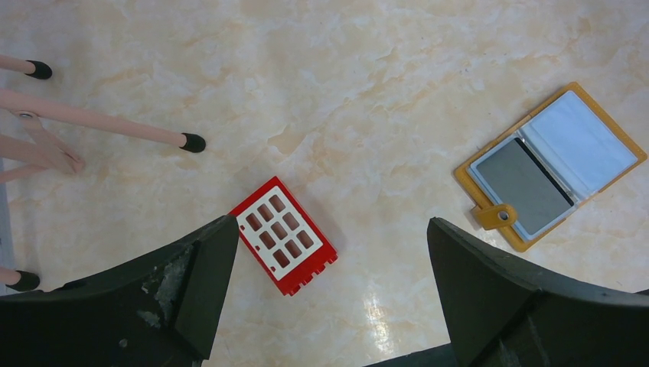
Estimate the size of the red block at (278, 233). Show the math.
Physical span ≈ 9.8 cm
Opposite edges: (249, 196), (312, 276)
Apparent span = √((312 − 249)² + (276 − 196)²) = 102 px
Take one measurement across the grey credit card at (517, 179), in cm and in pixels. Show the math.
Physical span ≈ 8.6 cm
Opposite edges: (494, 151), (552, 220)
Apparent span = √((552 − 494)² + (220 − 151)²) = 90 px
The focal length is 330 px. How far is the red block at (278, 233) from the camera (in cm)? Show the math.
Depth = focal length × physical span ÷ apparent span = 330 × 9.8 ÷ 102 = 31.7 cm
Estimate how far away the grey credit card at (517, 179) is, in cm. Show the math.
Depth = focal length × physical span ÷ apparent span = 330 × 8.6 ÷ 90 = 31.5 cm
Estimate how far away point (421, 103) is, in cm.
35.8
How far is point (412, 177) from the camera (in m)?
0.346
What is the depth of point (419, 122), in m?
0.355
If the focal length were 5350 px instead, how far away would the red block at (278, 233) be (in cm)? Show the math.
Depth = focal length × physical span ÷ apparent span = 5350 × 9.8 ÷ 102 = 514.0 cm
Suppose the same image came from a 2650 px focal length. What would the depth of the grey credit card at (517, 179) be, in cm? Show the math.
Depth = focal length × physical span ÷ apparent span = 2650 × 8.6 ÷ 90 = 253.2 cm
